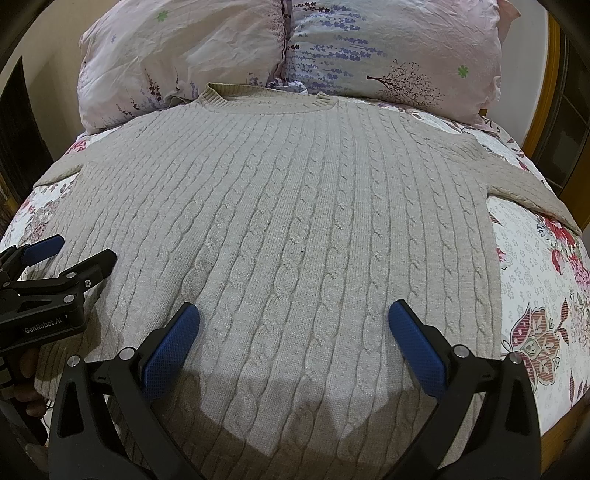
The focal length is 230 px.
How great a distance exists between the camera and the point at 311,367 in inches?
3.93

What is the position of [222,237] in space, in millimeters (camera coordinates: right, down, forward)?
(-46, -4, 145)

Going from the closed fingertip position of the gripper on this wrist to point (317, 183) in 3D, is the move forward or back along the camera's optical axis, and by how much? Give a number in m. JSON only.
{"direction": "forward", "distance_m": 0.043}

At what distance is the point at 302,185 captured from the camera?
0.562 ft

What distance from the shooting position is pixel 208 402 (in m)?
0.087

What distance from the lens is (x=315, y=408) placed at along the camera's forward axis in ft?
0.286

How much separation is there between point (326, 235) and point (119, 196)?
20.1cm

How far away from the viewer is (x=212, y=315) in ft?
0.377

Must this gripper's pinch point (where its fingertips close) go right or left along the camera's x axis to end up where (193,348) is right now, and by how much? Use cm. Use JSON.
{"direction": "left", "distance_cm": 5.4}

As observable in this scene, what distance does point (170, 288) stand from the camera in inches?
4.80

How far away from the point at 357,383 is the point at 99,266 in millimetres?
177

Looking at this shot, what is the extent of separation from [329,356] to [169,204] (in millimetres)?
160

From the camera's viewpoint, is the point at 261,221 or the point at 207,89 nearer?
the point at 261,221

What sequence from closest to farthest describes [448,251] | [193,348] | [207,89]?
[193,348]
[448,251]
[207,89]

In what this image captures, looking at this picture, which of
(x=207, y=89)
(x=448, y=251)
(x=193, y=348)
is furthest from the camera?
(x=207, y=89)

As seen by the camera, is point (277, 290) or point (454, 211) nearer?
point (277, 290)

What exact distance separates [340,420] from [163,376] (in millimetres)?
83

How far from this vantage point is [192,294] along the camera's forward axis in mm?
122

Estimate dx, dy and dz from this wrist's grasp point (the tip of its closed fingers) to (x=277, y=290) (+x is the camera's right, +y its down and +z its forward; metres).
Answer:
(-0.009, -0.011, -0.005)

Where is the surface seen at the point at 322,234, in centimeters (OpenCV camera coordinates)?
(1.9, -0.6, 14.5)

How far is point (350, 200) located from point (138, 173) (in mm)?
215

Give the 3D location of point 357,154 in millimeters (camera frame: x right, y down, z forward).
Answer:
(62, -85, 196)

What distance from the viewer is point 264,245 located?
0.141 meters

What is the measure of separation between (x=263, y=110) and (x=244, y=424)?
1.036 ft

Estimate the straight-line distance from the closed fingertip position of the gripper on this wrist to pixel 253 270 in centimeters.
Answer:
3.2

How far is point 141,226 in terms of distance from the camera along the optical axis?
5.92 inches

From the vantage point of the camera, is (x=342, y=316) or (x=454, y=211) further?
(x=454, y=211)
